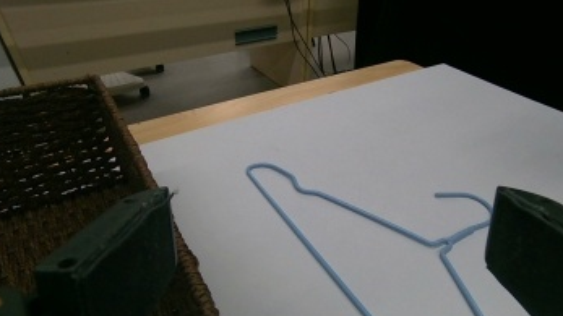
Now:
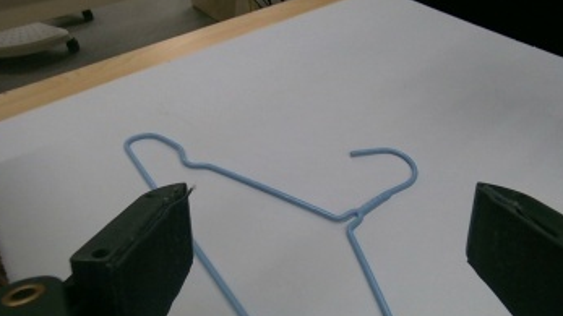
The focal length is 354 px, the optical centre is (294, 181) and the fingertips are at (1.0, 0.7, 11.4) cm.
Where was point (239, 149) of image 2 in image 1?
[341, 182]
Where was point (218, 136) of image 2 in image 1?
[322, 171]
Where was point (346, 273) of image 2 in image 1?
[444, 288]
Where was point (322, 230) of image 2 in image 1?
[419, 253]
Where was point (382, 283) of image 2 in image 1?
[476, 299]
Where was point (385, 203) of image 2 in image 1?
[470, 236]
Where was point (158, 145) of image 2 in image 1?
[273, 173]
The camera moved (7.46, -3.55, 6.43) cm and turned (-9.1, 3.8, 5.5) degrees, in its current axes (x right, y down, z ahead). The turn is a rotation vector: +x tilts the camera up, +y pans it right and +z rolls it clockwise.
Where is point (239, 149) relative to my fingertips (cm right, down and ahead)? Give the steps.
Match in image 1: (341, 182)
Lens distortion: small
Corrected for the turn = (341, 182) rotated by (9.1, -3.8, -5.5) degrees = (315, 122)
Shift in x = 315 - 239 = 76 px
Pixels from centre = 315 - 294 = 21 px
Depth = (focal length × move right - pixels from centre × move ahead) / shift = (354 × 7.46 - 21 × 6.43) / 76 = (2640.84 - 135.03) / 76 = 2505.81 / 76 = 33.0 cm
Right of the camera = (x - centre x) × depth / focal length = (239 - 294) × 33.0 / 354 = -5.1 cm
Down from the camera = (y - centre y) × depth / focal length = (149 - 181) × 33.0 / 354 = -3.0 cm
From the fingertips = (right, down, depth) - fingertips = (-5.1, -3.0, 33.0) - (1.0, 0.7, 11.4) = (-6.1, -3.7, 21.6) cm
If I closed now, would that point be between the fingertips? no
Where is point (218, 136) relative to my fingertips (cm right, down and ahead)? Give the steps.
Match in image 1: (322, 171)
Lens distortion: small
Corrected for the turn = (322, 171) rotated by (9.1, -3.8, -5.5) degrees = (295, 113)
Shift in x = 295 - 218 = 77 px
Pixels from centre = 295 - 294 = 1 px
Depth = (focal length × move right - pixels from centre × move ahead) / shift = (354 × 7.46 - 1 × 6.43) / 77 = (2640.84 - 6.43) / 77 = 2634.41 / 77 = 34.2 cm
Right of the camera = (x - centre x) × depth / focal length = (218 - 294) × 34.2 / 354 = -7.3 cm
Down from the camera = (y - centre y) × depth / focal length = (136 - 181) × 34.2 / 354 = -4.3 cm
From the fingertips = (right, down, depth) - fingertips = (-7.3, -4.3, 34.2) - (1.0, 0.7, 11.4) = (-8.3, -5.0, 22.8) cm
If I closed now, would that point be between the fingertips? no
